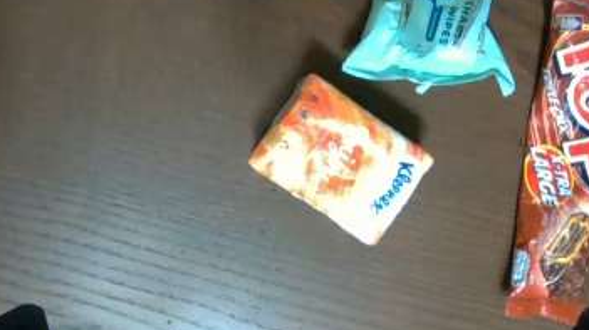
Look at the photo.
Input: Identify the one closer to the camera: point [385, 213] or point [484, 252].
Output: Point [385, 213]
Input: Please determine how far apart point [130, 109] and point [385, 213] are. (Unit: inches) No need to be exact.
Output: Around 5 inches
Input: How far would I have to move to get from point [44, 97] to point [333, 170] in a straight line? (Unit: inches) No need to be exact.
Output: Around 6 inches
